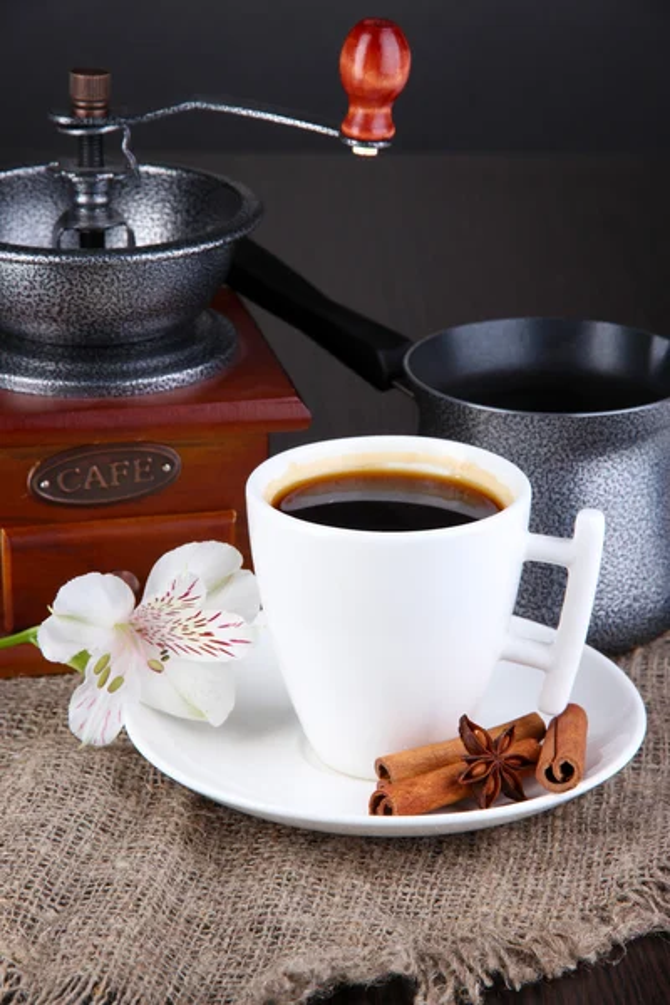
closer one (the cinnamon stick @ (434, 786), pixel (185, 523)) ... The cinnamon stick @ (434, 786).
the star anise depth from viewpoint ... 66.7 cm.
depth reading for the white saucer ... 67.5 cm.
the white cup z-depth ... 65.4 cm.
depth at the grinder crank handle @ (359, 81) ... 74.4 cm.
